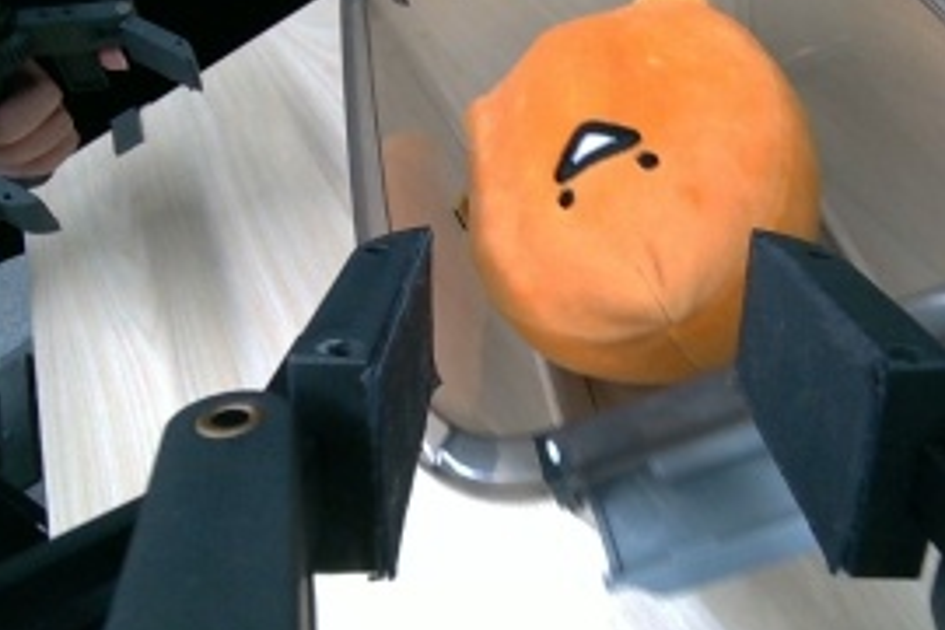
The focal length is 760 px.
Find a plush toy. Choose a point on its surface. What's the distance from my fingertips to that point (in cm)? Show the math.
Where the fingertips would meet: at (574, 275), depth ≈ 11.2 cm
Plush toy: at (642, 141), depth ≈ 22.1 cm
Ahead = object depth − fingertip depth = 22.1 − 11.2 = 10.9 cm
Right of the fingertips ≈ 2.8 cm
Down from the fingertips ≈ -3.2 cm
Distance = √(ahead² + right² + down²) = √(10.9² + 2.8² + (-3.2)²) = 11.7 cm
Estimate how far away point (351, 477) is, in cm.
7.4
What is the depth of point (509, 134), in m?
0.256
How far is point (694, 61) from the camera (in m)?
0.242
